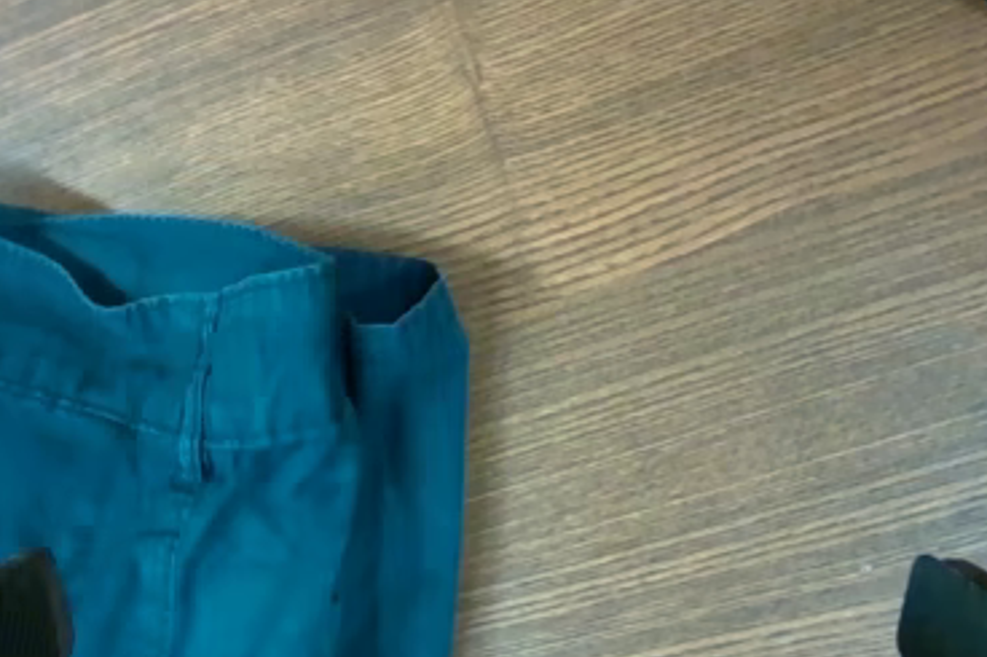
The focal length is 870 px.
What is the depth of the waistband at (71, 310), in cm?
26.4
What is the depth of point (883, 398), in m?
0.229
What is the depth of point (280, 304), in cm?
24.8
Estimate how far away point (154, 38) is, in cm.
28.3
